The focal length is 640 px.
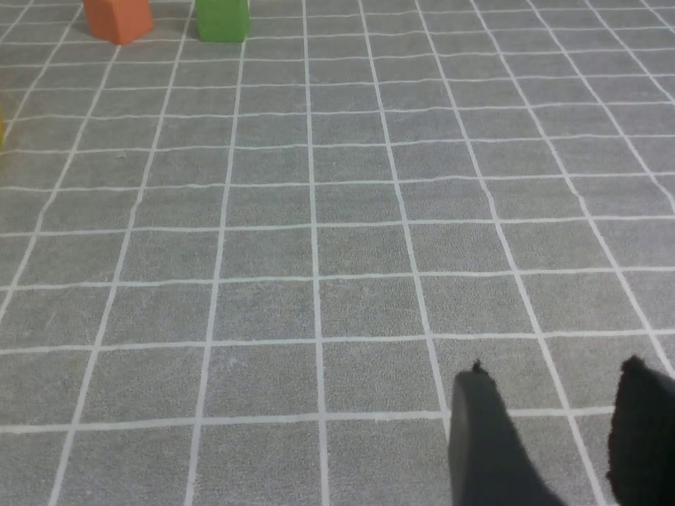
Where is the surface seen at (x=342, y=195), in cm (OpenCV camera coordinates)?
(0.3, -3.2, 36.1)

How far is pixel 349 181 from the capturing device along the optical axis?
1.219 feet

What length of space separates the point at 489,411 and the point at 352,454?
0.157m

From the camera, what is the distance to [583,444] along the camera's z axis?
0.247 metres

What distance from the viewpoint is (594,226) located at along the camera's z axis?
1.121 ft

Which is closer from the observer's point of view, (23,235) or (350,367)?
(350,367)

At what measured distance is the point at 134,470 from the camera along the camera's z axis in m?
0.236

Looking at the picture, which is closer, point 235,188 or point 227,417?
point 227,417

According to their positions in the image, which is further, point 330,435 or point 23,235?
point 23,235

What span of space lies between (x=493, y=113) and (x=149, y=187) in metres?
0.226

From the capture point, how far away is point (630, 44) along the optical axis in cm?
50.0

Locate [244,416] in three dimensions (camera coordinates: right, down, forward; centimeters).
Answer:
(-3.8, 6.6, 25.4)

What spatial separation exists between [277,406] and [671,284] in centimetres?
19.5

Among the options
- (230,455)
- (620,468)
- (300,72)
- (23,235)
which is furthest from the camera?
(300,72)

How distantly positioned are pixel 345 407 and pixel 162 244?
137 mm

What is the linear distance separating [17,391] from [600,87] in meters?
0.405

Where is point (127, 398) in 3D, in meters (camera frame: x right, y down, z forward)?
(-0.087, 0.060, 0.259)

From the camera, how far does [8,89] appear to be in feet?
1.479

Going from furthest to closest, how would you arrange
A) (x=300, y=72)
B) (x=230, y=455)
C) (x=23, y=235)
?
1. (x=300, y=72)
2. (x=23, y=235)
3. (x=230, y=455)

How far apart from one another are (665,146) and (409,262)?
0.629ft

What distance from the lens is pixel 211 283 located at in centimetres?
30.9

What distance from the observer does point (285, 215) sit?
34.8 centimetres

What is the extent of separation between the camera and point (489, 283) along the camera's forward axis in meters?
0.311
